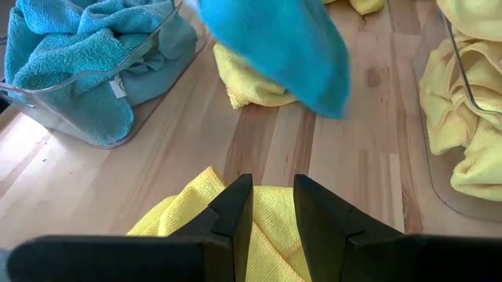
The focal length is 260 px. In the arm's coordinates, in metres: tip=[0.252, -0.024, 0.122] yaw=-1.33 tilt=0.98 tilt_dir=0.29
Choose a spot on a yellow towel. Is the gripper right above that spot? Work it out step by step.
Yellow towel: pixel (276, 259)
Spot straight below the gripper: (277, 252)
Offset right in the image: about 0.000 m
Offset up in the image: about -0.005 m
Image right, in the arm's axes = (cos(yaw), sin(yaw)) = (cos(-1.33), sin(-1.33)) = (0.238, -0.971)
Image up, in the arm's axes = (-sin(yaw), cos(yaw)) = (0.971, 0.238)
Move = offset right * image right + offset up * image up = 0.000 * (0.238, -0.971) + (-0.005) * (0.971, 0.238) = (-0.005, -0.001) m
Goal = tip + move = (0.252, -0.024) + (-0.005, -0.001) = (0.247, -0.025) m
Length of the move = sqrt((-0.005)^2 + (-0.001)^2) = 0.005 m
Lined up (within 0.02 m)? 0.005 < 0.02, so yes
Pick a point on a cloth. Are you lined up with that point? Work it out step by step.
Cloth: pixel (249, 88)
Spot straight below the gripper: (277, 252)
Offset right in the image: about -0.021 m
Offset up in the image: about 0.170 m
Image right, in the arm's axes = (cos(yaw), sin(yaw)) = (cos(-1.33), sin(-1.33)) = (0.238, -0.971)
Image up, in the arm's axes = (-sin(yaw), cos(yaw)) = (0.971, 0.238)
Move = offset right * image right + offset up * image up = -0.021 * (0.238, -0.971) + 0.170 * (0.971, 0.238) = (0.160, 0.061) m
Goal = tip + move = (0.252, -0.024) + (0.160, 0.061) = (0.412, 0.037) m
Length of the move = sqrt(0.160^2 + 0.061^2) = 0.171 m
Lined up (within 0.02 m)? 0.171 >= 0.02, so no
